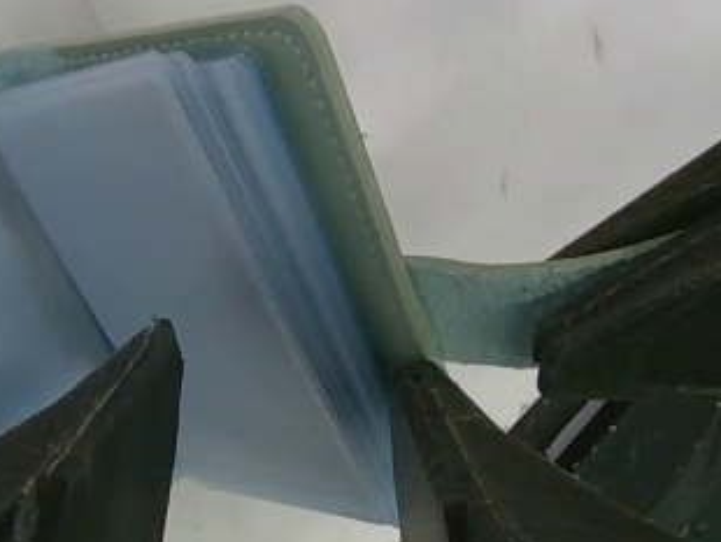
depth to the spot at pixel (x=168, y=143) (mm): 131
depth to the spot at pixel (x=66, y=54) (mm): 180
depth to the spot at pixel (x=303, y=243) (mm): 134
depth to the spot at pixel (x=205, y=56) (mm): 127
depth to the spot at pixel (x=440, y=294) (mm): 139
